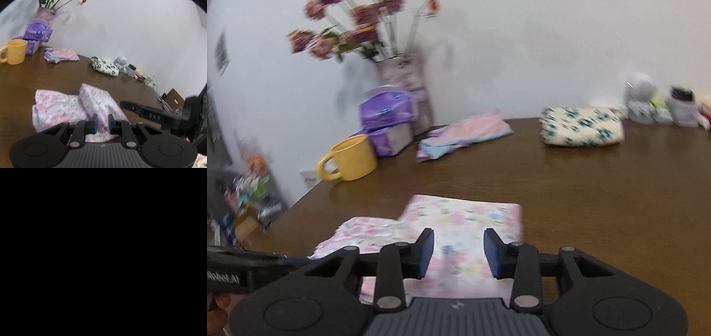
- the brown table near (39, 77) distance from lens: 267 mm
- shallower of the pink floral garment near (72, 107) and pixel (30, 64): The pink floral garment near (72, 107)
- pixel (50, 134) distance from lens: 72 mm
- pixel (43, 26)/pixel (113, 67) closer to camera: Pixel (43, 26)
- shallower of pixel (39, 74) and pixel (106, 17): Pixel (39, 74)
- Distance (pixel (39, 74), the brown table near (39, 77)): 19 mm
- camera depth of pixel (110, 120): 118 mm
